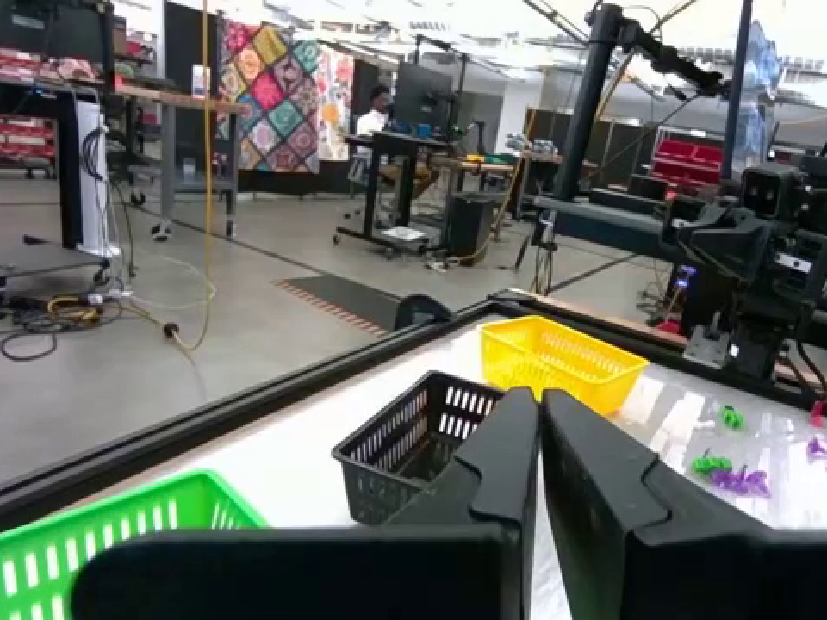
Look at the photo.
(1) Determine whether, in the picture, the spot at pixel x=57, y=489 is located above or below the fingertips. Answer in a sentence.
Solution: In the picture, the spot at pixel x=57, y=489 is below the fingertips.
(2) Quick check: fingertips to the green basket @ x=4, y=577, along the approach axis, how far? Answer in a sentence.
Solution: To be level with the green basket @ x=4, y=577, the gripper must still advance 7.9 centimetres.
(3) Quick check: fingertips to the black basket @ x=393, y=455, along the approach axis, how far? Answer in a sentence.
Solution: To be level with the black basket @ x=393, y=455, the gripper must still advance 24.7 centimetres.
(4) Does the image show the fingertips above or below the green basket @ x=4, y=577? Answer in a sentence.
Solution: The fingertips appear above the green basket @ x=4, y=577 in the image.
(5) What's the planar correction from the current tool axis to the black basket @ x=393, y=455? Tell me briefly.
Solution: Go 8.0 centimetres left and 17.7 centimetres down.
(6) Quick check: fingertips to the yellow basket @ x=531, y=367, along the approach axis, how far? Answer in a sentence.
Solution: To be level with the yellow basket @ x=531, y=367, the gripper must still advance 39.4 centimetres.
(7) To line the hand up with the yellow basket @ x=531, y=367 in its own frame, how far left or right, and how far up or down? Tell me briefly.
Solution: The gripper should go 2.9 centimetres right and 17.6 centimetres down.
